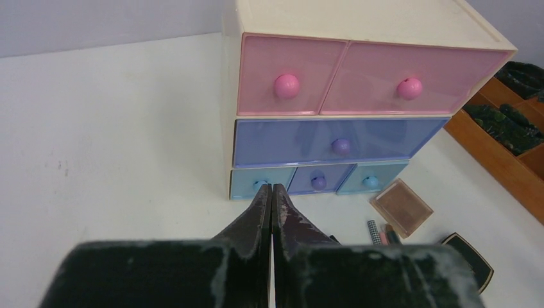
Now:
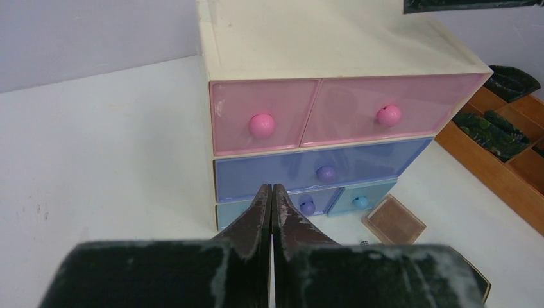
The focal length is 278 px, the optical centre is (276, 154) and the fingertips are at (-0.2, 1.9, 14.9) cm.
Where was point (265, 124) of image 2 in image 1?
[289, 85]
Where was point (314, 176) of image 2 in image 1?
[328, 149]
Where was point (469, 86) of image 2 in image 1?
[492, 65]
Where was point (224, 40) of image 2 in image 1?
out of view
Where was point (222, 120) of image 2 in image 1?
[249, 77]
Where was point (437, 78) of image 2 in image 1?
[461, 52]
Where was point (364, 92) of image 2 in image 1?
[388, 60]
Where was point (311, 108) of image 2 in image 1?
[335, 73]
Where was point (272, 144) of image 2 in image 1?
[293, 109]
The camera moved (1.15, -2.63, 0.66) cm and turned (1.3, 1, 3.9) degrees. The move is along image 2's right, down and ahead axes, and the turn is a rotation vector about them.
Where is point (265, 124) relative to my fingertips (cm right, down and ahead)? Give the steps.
Same point in image 1: (289, 85)
Lens distortion: small
Corrected for the turn = (289, 85) rotated by (-1.3, -1, -3.9) degrees = (280, 91)
Disparity in y = 91 - 124 = -33 px
Pixels from centre = 91 - 154 = -63 px
Depth = (focal length * move down - pixels from centre * move ahead) / disparity = (278 * (-2.63) - (-63) * 0.66) / (-33) = (-731.14 - (-41.58)) / (-33) = -689.56 / (-33) = 20.9 cm
Right of the camera = (x - centre x) * depth / focal length = (265 - 276) * 20.9 / 278 = -0.8 cm
Down from the camera = (y - centre y) * depth / focal length = (124 - 154) * 20.9 / 278 = -2.3 cm
Offset = (right, down, depth) - fingertips = (-0.8, -2.3, 20.9) - (-0.2, 1.9, 14.9) = (-0.6, -4.2, 6.0) cm
Would closing now pinch that exact spot? no
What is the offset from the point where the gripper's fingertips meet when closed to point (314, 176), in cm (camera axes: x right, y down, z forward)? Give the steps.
Same point in image 1: (328, 149)
Lens distortion: small
Corrected for the turn = (328, 149) rotated by (-1.3, -1, -3.9) degrees = (323, 152)
Disparity in y = 152 - 176 = -24 px
Pixels from centre = 152 - 154 = -2 px
Depth = (focal length * move down - pixels from centre * move ahead) / disparity = (278 * (-2.63) - (-2) * 0.66) / (-24) = (-731.14 - (-1.32)) / (-24) = -729.82 / (-24) = 30.4 cm
Right of the camera = (x - centre x) * depth / focal length = (314 - 276) * 30.4 / 278 = 4.2 cm
Down from the camera = (y - centre y) * depth / focal length = (176 - 154) * 30.4 / 278 = 2.4 cm
Offset = (right, down, depth) - fingertips = (4.2, 2.4, 30.4) - (-0.2, 1.9, 14.9) = (4.4, 0.5, 15.5) cm
Would closing now pinch that exact spot? no
